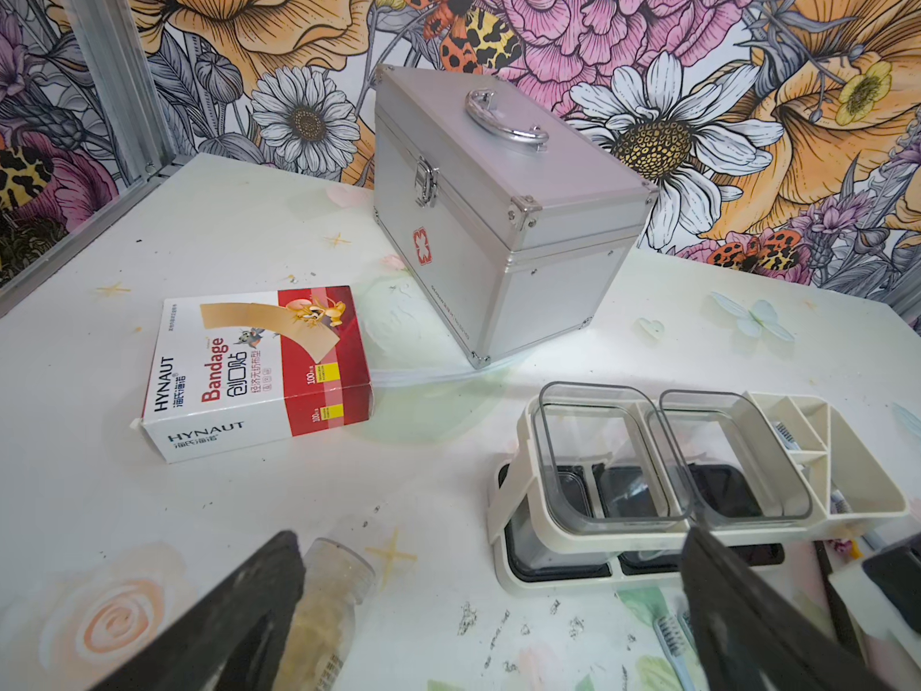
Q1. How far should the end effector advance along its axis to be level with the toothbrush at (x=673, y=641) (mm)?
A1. 79 millimeters

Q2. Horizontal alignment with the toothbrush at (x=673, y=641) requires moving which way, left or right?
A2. right

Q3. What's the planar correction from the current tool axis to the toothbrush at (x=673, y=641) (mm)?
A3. 117 millimeters to the right / 195 millimeters down

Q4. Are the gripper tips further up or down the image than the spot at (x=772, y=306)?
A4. down

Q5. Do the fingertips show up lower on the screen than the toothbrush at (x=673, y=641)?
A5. no

